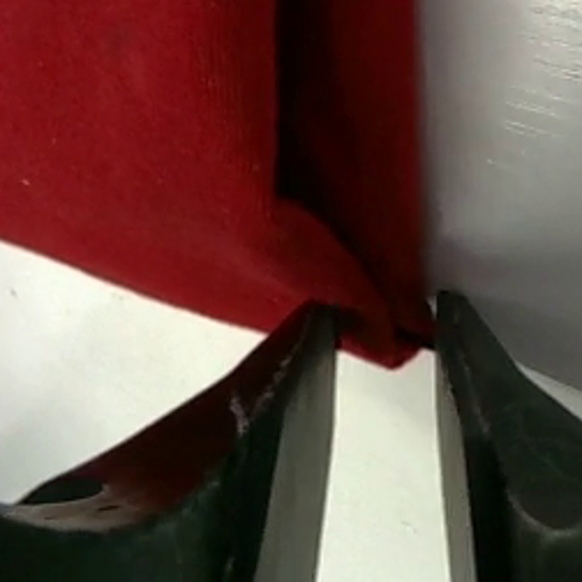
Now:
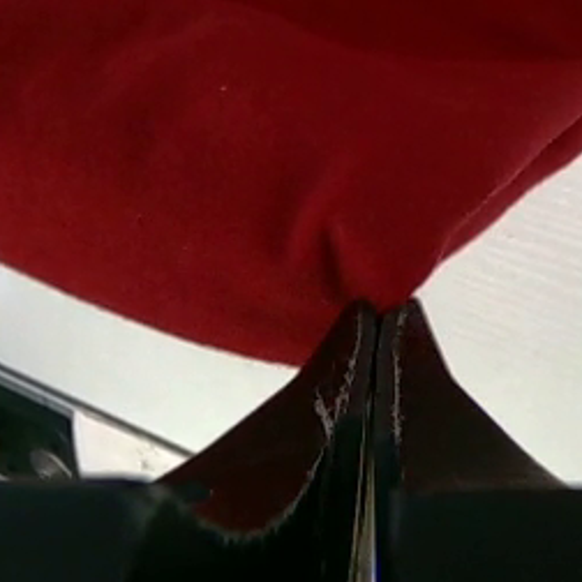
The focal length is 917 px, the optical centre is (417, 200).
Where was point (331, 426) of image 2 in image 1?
on the gripper
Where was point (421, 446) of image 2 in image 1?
on the gripper
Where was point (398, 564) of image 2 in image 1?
on the gripper
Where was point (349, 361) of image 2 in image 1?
on the gripper
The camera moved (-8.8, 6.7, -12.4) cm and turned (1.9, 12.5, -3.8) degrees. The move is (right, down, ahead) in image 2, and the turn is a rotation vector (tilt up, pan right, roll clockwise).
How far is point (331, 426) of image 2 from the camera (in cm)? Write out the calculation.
In image 1: it moves with the camera, so can't triangulate
Estimated depth ≈ 9.3 cm
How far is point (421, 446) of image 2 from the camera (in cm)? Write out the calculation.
In image 1: it moves with the camera, so can't triangulate
Estimated depth ≈ 8.7 cm
